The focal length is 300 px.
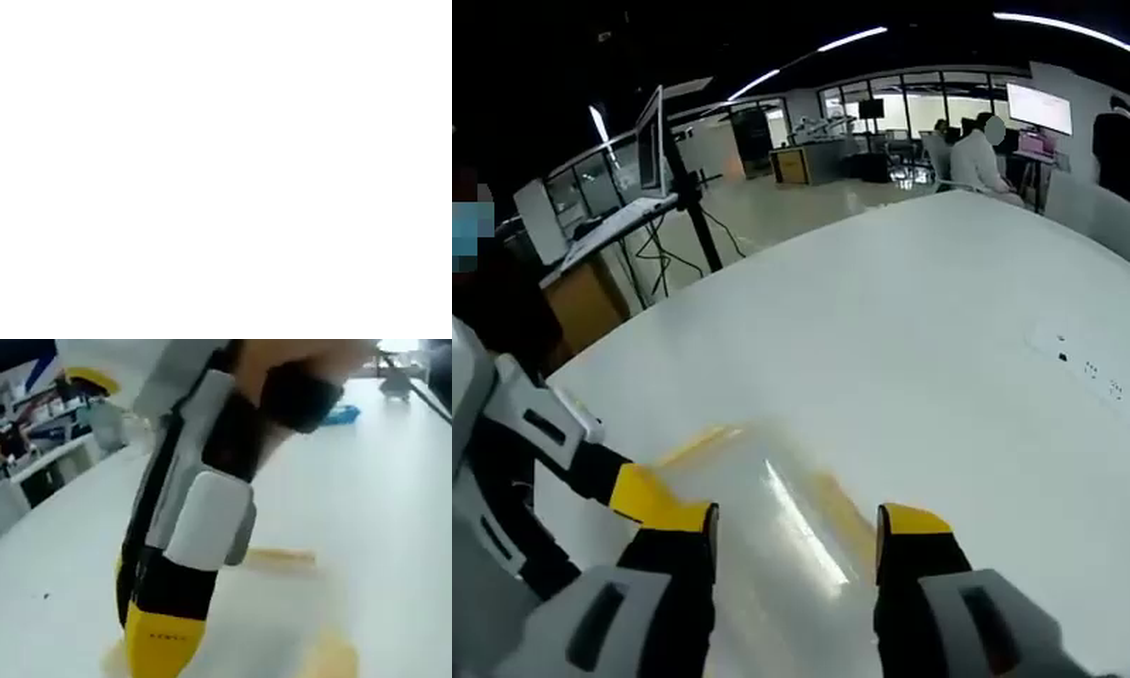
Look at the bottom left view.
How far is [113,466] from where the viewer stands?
963 millimetres

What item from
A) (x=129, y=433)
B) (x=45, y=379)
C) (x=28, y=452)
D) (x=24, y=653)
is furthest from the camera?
(x=45, y=379)

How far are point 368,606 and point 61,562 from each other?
0.459m

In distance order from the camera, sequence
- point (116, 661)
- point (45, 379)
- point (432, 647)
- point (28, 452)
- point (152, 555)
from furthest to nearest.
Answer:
point (45, 379), point (28, 452), point (116, 661), point (432, 647), point (152, 555)

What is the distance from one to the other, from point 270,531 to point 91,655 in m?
0.243

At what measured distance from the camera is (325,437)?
24.61 inches

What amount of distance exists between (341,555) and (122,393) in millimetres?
245

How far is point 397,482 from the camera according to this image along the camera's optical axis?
0.376 meters

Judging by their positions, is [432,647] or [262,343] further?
[432,647]

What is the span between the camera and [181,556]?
0.098m

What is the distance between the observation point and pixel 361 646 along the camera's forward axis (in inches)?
7.24

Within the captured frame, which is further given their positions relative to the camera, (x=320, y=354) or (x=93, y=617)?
(x=93, y=617)

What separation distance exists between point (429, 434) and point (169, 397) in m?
0.625

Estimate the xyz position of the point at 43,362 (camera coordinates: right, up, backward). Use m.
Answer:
(-3.185, 2.612, -4.004)

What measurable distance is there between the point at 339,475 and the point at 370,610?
0.270 meters

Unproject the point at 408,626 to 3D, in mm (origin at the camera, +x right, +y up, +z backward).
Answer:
(137, -86, -183)

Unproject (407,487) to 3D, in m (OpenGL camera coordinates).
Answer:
(0.247, 0.038, -0.360)

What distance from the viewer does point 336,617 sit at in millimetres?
215

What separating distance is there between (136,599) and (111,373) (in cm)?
8.6

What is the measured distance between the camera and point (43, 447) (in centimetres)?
397.0

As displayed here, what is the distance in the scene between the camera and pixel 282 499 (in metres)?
0.412

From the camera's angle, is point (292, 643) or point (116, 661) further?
point (116, 661)

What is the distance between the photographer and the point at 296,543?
1.033 ft
